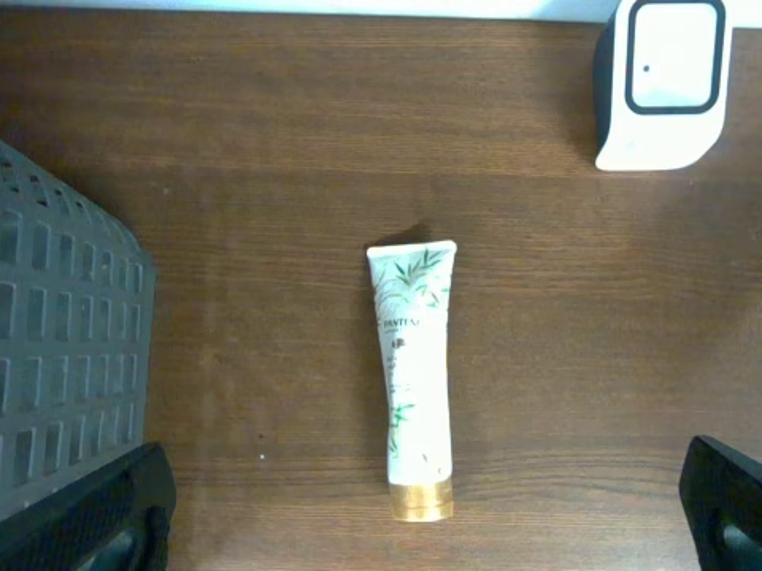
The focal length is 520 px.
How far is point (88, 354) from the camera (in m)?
0.33
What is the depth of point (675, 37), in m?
0.39
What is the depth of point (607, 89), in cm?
41.1
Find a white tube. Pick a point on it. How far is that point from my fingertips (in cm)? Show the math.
Where the fingertips would meet: pixel (427, 468), depth ≈ 9.5 cm
White tube: pixel (416, 373), depth ≈ 39.0 cm
Ahead = object depth − fingertip depth = 39.0 − 9.5 = 29.5 cm
Right of the fingertips ≈ -1.1 cm
Down from the fingertips ≈ 3.2 cm
Distance = √(ahead² + right² + down²) = √(29.5² + (-1.1)² + 3.2²) = 29.7 cm
